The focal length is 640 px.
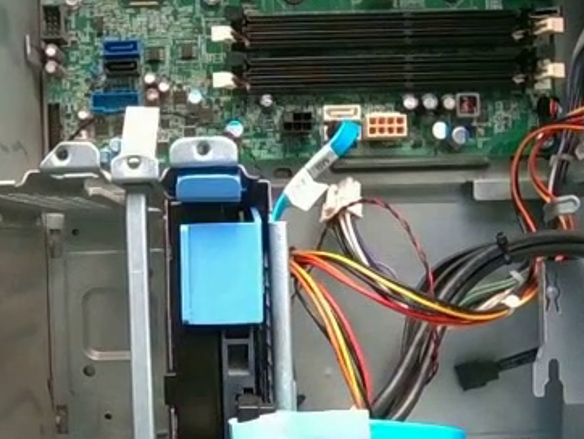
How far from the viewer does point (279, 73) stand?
0.996 ft

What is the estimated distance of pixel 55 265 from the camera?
1.007 feet

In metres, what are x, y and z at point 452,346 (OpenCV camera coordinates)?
(0.080, 0.065, 0.331)

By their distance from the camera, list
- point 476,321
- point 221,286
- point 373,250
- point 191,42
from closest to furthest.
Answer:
point 221,286 → point 476,321 → point 191,42 → point 373,250

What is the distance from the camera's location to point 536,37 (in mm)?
312

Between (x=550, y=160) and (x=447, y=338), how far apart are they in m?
0.099

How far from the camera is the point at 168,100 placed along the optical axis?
30.2 cm

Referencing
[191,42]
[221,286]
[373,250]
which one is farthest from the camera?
[373,250]

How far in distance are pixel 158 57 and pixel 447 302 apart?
0.560 ft

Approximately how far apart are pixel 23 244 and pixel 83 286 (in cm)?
5.1

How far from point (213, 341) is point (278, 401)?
0.080 ft

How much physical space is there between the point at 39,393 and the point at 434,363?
0.172 m

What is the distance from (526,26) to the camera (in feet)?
1.020

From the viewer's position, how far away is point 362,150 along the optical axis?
12.46 inches

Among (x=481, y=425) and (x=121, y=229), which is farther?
(x=481, y=425)

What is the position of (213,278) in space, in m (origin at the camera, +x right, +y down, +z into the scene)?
(-0.020, 0.015, 0.163)

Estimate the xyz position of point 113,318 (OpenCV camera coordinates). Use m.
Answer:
(-0.089, 0.050, 0.310)

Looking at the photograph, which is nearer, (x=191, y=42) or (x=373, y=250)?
(x=191, y=42)

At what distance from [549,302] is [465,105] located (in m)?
0.098

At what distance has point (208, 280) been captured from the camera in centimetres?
16.2

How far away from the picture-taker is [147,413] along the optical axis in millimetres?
163

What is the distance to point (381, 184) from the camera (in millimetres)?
324

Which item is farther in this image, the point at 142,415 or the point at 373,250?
the point at 373,250
